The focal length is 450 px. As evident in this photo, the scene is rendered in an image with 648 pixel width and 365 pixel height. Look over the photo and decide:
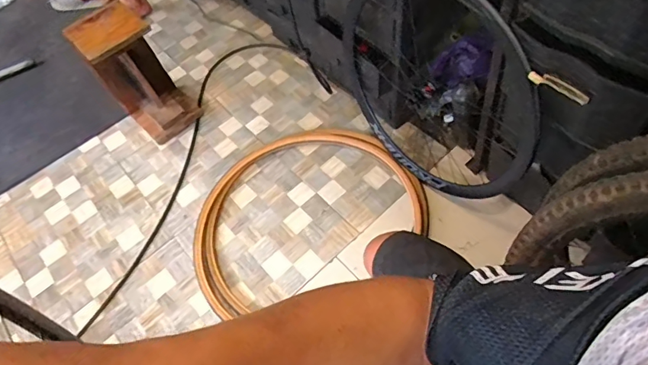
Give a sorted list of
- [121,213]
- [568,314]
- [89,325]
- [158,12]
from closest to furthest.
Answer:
[568,314] → [89,325] → [121,213] → [158,12]

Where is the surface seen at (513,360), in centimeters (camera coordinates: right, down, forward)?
(12.0, 11.2, 28.4)

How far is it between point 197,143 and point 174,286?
500mm

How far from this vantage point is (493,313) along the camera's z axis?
0.994 feet

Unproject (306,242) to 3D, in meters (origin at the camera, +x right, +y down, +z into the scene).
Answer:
(-0.046, 0.169, 1.323)

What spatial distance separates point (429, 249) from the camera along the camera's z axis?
2.399 ft

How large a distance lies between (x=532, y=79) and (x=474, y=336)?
689mm

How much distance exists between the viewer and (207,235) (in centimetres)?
138.8

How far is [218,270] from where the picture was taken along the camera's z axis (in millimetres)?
1320

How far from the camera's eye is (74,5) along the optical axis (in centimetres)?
210.6

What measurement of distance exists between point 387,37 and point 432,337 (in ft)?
3.34

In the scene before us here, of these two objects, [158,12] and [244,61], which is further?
[158,12]

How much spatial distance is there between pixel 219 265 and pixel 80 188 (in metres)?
0.60

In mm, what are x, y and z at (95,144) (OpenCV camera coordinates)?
(-805, -139, 1672)

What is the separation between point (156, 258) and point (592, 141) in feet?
3.86

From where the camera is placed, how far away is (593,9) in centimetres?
71.9

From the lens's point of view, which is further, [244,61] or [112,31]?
[244,61]

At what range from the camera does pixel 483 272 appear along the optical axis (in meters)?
0.34

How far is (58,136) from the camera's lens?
67.21 inches

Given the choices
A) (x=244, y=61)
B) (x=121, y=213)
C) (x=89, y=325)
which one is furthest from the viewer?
(x=244, y=61)

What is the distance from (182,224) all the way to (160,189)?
167 mm

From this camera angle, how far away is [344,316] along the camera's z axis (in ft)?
1.01

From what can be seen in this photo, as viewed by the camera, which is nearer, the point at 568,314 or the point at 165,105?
the point at 568,314
